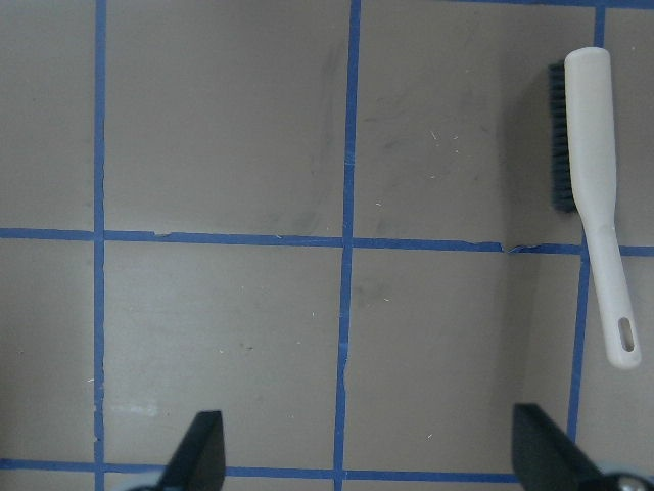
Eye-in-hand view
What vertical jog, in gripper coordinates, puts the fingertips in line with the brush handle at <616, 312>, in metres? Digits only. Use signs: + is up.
-0.021
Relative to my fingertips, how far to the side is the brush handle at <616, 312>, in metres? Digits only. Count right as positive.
0.225
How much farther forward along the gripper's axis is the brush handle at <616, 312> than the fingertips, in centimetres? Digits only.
23.4
